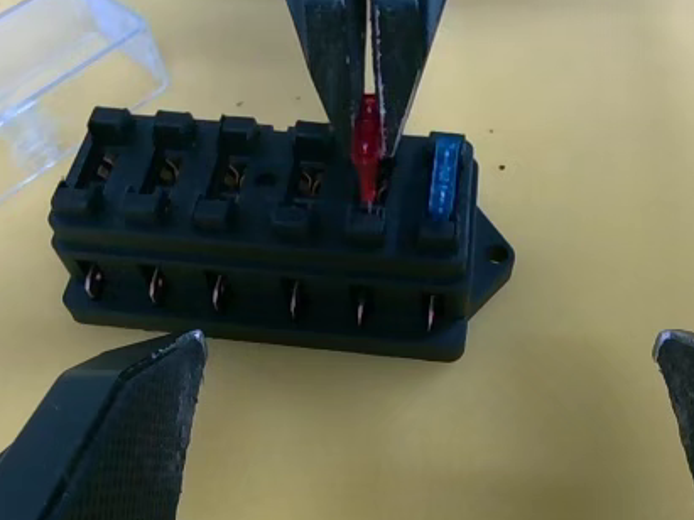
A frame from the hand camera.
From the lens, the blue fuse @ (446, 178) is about 13.1 cm away.
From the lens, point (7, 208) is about 17.5 cm away.
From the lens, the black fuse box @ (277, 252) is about 13.4 cm away.
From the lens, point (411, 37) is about 11.1 cm away.
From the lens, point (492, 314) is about 15.0 cm away.
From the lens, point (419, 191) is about 13.7 cm away.
